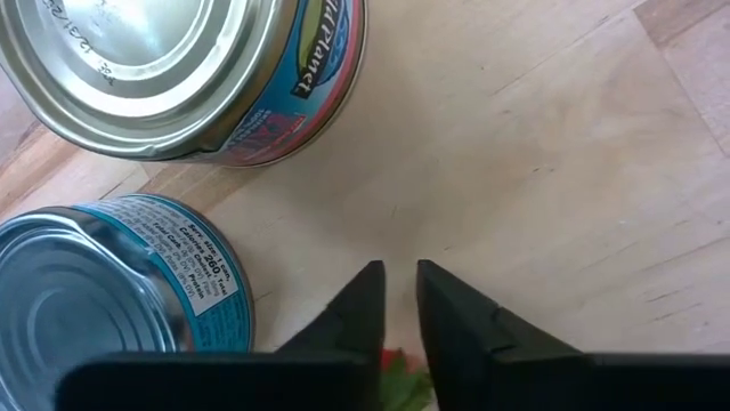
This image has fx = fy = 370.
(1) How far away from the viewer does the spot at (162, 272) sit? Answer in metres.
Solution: Around 0.102 m.
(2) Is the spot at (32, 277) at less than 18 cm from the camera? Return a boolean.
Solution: true
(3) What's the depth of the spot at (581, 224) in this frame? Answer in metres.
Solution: 0.100 m.
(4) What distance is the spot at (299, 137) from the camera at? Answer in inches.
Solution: 4.2 in or so.
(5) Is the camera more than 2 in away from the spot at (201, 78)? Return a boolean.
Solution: true
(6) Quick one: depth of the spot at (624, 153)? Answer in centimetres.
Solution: Close to 9.5 cm.
